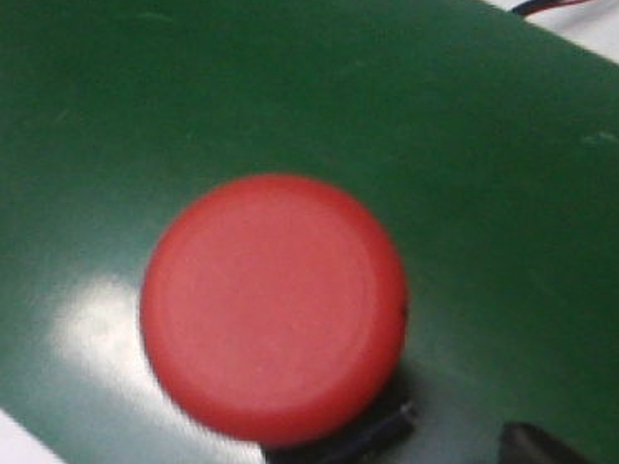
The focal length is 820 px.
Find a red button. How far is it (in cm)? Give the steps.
Location: (274, 307)
Edges: (179, 403), (370, 213)
Size in pixels = sqrt((370 - 179)^2 + (403 - 213)^2) = 269 px
Physical size: about 3.8 cm
Distance from the camera = focal length * physical size / size in pixels = 820 * 3.8 / 269 = 11.6 cm
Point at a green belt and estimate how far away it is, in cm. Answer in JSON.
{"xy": [29, 115], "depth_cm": 21.7}
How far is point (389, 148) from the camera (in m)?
0.194
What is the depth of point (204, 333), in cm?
11.2
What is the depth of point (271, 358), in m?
0.109
